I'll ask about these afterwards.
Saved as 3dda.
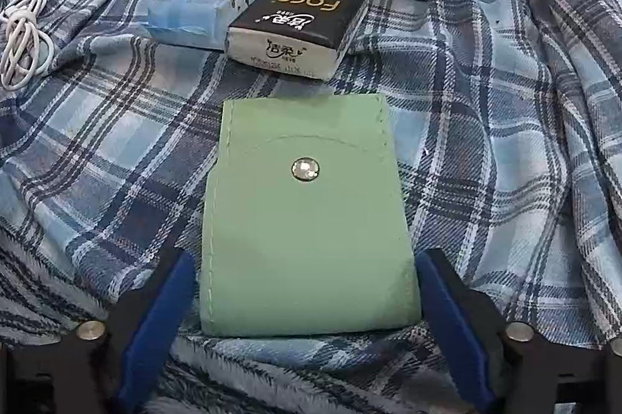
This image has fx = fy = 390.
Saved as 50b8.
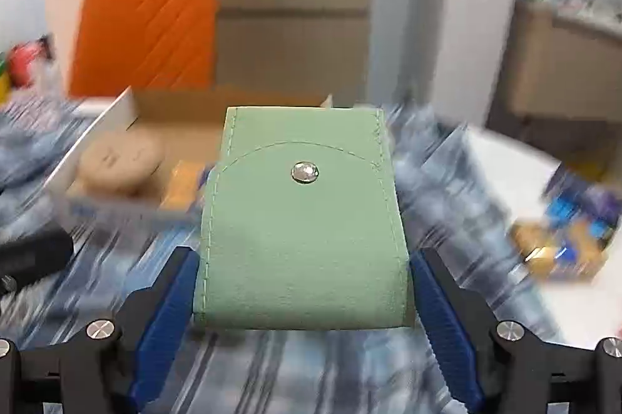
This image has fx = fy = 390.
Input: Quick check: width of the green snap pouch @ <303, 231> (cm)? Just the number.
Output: 6.9
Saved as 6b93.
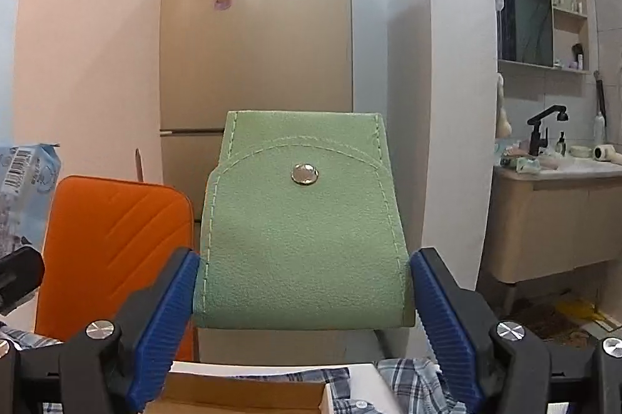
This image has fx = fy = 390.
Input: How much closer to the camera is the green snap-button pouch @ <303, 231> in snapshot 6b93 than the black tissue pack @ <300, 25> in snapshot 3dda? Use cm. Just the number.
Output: 2.1
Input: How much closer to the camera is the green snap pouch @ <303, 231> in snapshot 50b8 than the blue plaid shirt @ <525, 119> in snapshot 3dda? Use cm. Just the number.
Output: 2.4
